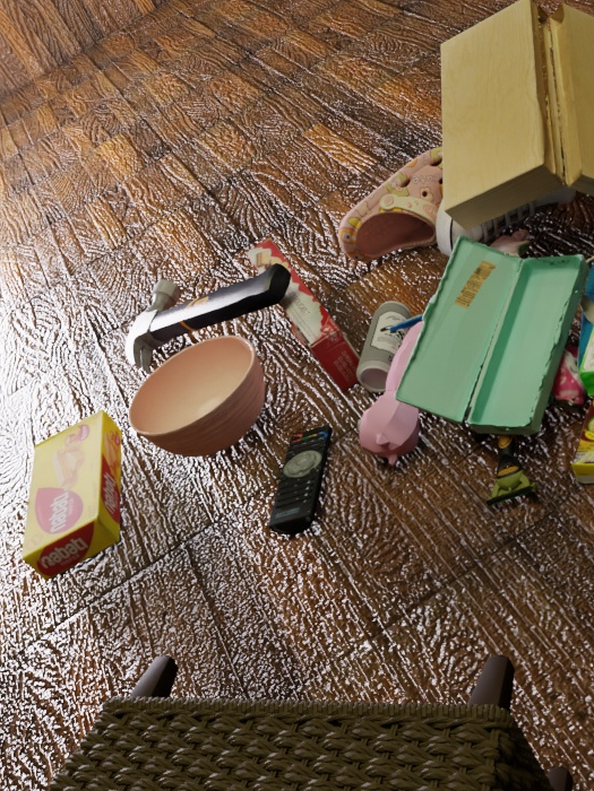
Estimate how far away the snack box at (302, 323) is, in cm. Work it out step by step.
Edge pixels: (252, 245), (355, 383)
Physical span ≈ 19.6 cm
Span in the image = √((355 − 252)² + (383 − 245)²) = 172 px
Focal length ≈ 1040 px
Depth = focal length × physical span / span in the image = 1040 × 19.6 / 172 = 118.5 cm
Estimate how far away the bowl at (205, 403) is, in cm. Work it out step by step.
Edge pixels: (132, 399), (265, 398)
Physical span ≈ 14.2 cm
Span in the image = √((265 − 132)² + (399 − 398)²) = 133 px
Depth = focal length × physical span / span in the image = 1040 × 14.2 / 133 = 111.0 cm
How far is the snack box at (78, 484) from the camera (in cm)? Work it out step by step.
Edge pixels: (72, 426), (70, 568)
Physical span ≈ 15.5 cm
Span in the image = √((72 − 70)² + (568 − 426)²) = 142 px
Depth = focal length × physical span / span in the image = 1040 × 15.5 / 142 = 113.5 cm
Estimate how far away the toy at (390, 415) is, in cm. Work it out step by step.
Edge pixels: (424, 324), (361, 446)
Physical span ≈ 13.1 cm
Span in the image = √((424 − 361)² + (446 − 324)²) = 137 px
Depth = focal length × physical span / span in the image = 1040 × 13.1 / 137 = 99.4 cm
